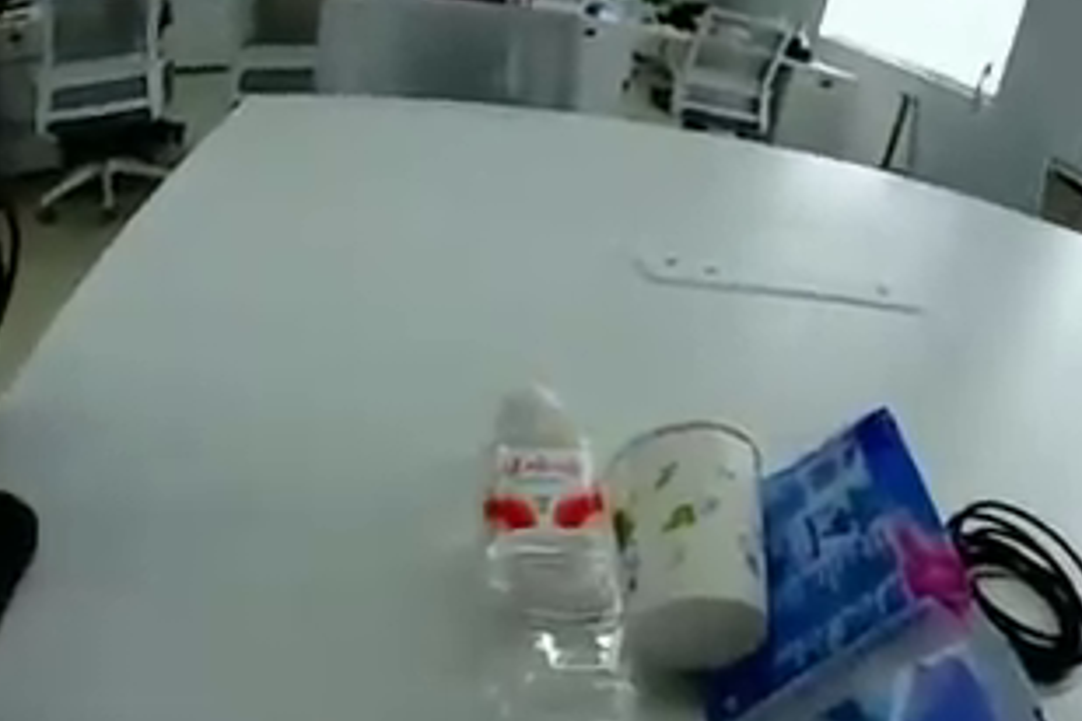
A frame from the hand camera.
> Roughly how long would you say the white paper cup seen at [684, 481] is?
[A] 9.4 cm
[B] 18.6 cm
[A] 9.4 cm
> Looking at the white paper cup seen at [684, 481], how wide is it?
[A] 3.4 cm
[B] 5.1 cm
[B] 5.1 cm
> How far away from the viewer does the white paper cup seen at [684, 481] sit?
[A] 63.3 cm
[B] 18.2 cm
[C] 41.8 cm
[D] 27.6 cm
[D] 27.6 cm
